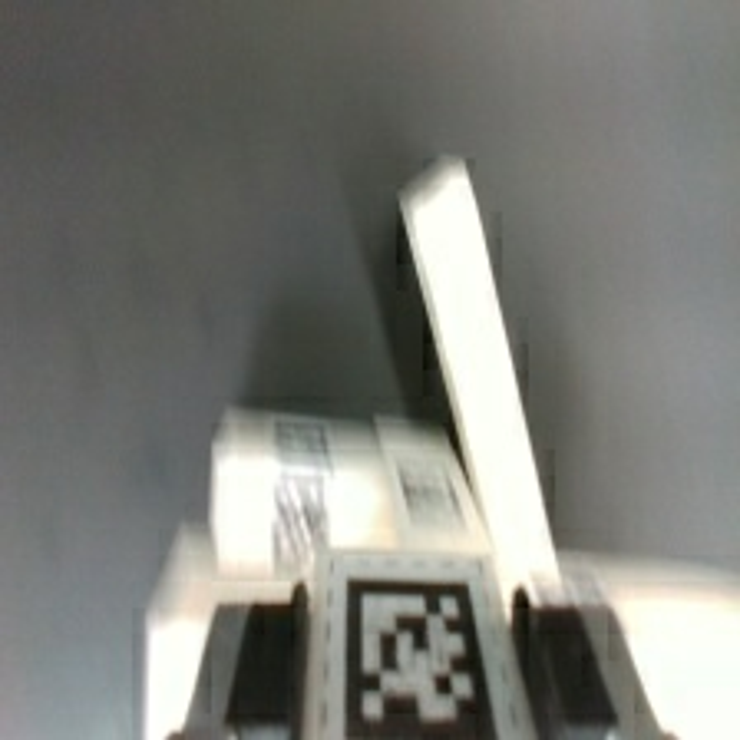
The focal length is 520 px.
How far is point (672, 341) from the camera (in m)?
0.221
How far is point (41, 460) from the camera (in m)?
0.203
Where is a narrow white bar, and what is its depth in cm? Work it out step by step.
Location: (441, 213)
Endpoints: (450, 389), (514, 373)
Apparent span = √((514 − 450)² + (389 − 373)²) = 66 px
Actual span ≈ 2.3 cm
Distance from the camera = focal length × actual span ÷ apparent span = 520 × 2.3 ÷ 66 = 18.1 cm
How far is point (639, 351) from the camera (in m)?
0.220
